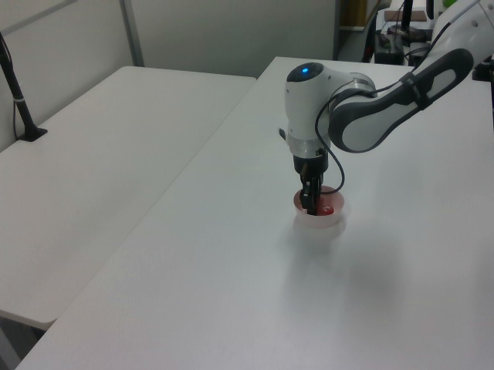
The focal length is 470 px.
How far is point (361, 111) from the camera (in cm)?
79.9
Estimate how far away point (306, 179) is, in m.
1.001
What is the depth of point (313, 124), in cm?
90.5
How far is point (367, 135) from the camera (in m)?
0.808
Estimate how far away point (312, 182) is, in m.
1.005
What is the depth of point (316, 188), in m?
1.030
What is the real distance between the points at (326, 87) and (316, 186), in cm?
24.2
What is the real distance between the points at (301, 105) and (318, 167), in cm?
15.8
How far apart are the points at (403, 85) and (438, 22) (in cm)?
13.0
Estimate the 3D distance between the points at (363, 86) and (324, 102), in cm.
7.5
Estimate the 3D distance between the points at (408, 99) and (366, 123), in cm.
7.9
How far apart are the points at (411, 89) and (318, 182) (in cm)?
31.1
